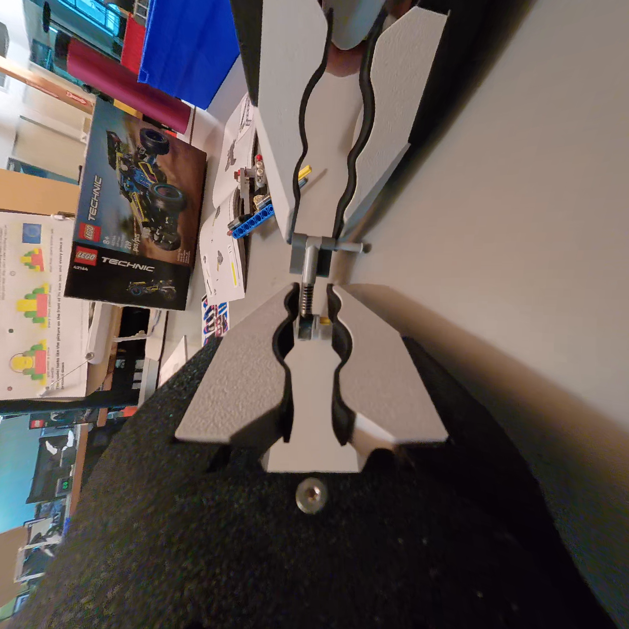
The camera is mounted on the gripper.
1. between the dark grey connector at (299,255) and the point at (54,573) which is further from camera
It's the dark grey connector at (299,255).
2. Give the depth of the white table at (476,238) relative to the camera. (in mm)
Looks like 109 millimeters.
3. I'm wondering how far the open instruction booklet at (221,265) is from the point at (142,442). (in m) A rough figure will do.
~0.25 meters
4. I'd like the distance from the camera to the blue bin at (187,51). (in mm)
Depth: 370 millimeters.
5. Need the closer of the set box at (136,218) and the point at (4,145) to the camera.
The set box at (136,218) is nearer the lens.
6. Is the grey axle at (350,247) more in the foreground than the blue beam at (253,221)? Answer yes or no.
yes
